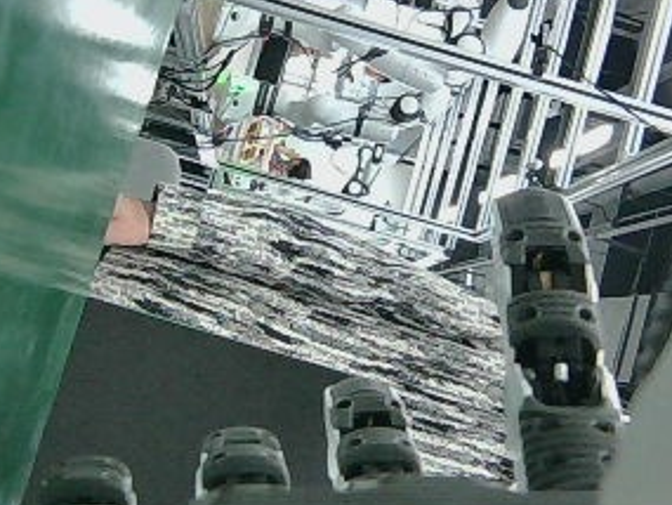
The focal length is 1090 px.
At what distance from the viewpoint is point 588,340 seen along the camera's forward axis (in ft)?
0.721

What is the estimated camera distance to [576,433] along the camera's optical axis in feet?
0.616

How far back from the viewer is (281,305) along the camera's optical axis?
129.0 cm

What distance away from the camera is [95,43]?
205 mm

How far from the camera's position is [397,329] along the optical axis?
4.333 ft

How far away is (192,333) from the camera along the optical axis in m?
0.667

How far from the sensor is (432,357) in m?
1.327

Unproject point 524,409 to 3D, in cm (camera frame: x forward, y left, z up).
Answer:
(21.1, -3.6, -3.0)

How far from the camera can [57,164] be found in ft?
0.678

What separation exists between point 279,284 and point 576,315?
1.079 metres

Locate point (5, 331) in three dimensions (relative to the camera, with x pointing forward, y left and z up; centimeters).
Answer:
(20.5, 6.2, -1.5)

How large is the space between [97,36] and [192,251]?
1086mm

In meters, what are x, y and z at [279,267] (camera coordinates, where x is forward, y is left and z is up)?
(1.301, 0.068, -0.018)

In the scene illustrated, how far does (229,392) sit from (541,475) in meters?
0.486

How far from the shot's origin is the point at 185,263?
1279 mm
